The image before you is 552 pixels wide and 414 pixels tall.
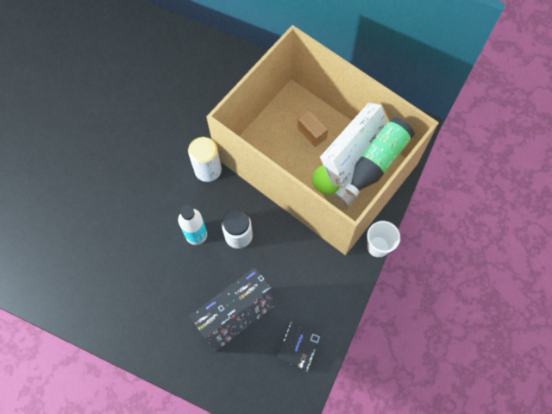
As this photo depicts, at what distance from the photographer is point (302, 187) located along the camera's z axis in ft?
4.30

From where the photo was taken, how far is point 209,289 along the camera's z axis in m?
1.46

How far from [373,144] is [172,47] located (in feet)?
2.13

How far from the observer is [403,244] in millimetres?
2255

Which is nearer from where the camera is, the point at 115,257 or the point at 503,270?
the point at 115,257

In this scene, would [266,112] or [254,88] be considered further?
[266,112]

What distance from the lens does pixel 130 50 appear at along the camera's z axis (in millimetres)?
1678

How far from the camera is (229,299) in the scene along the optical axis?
1245 millimetres

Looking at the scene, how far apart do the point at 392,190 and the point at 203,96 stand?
0.55m

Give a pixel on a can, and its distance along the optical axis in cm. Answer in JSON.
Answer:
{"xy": [205, 159], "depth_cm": 143.6}

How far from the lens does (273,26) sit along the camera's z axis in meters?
1.73

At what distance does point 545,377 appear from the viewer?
2.10m

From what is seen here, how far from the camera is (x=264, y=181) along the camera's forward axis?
4.767ft

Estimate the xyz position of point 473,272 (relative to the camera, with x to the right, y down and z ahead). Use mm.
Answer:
(694, 229, 2219)

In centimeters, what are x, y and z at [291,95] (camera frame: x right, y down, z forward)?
(4.1, -28.8, 162.6)

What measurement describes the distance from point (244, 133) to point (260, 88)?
13.8cm

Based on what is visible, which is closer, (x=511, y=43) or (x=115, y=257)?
(x=115, y=257)

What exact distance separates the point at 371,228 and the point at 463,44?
0.48 metres
